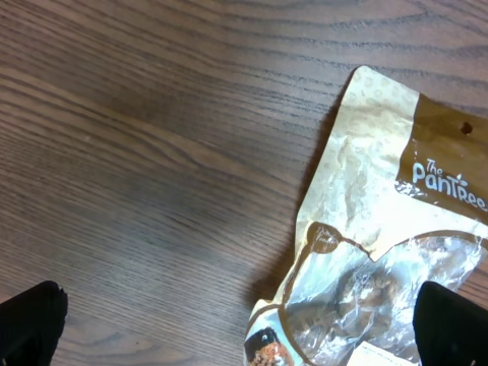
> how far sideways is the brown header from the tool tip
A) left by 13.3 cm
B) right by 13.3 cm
B
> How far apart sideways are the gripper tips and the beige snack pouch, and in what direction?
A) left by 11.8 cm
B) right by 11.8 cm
B
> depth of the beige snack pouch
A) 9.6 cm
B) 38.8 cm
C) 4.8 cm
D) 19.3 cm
D
